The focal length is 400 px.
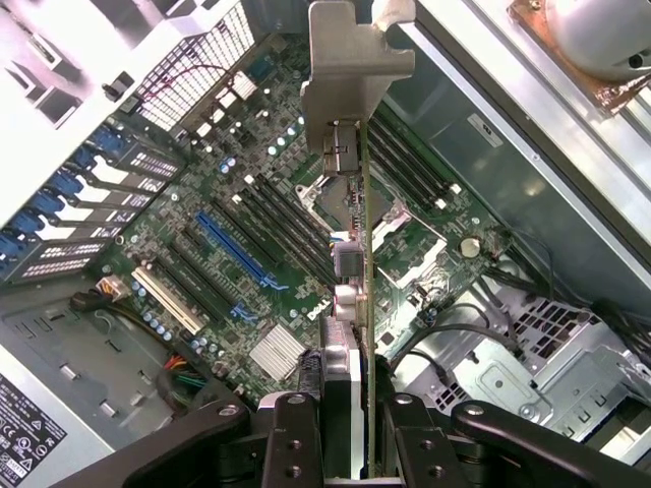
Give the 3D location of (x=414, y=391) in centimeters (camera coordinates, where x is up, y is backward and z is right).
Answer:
(-15.1, -42.0, 9.5)

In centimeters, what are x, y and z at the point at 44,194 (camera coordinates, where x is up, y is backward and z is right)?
(3.7, -27.1, -19.1)

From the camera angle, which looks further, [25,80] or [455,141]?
[25,80]

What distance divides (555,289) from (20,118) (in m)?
0.58

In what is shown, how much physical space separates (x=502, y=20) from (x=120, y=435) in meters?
0.51

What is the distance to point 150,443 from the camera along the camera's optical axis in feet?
0.29

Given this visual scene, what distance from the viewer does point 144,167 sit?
1.073ft

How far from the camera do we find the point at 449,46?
0.801ft

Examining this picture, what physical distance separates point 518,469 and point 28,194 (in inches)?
11.36

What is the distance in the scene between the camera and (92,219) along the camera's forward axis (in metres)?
0.33

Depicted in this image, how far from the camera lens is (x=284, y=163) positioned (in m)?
0.39

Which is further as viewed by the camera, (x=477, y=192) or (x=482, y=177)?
(x=477, y=192)

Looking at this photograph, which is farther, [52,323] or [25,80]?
[25,80]

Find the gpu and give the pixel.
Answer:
(351,305)

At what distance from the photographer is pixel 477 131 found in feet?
0.96

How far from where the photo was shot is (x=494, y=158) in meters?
0.30

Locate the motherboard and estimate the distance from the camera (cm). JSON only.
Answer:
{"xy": [233, 233], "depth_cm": 39.6}

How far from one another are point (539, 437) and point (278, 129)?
35.3 cm

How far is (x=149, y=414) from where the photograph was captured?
31.3 cm
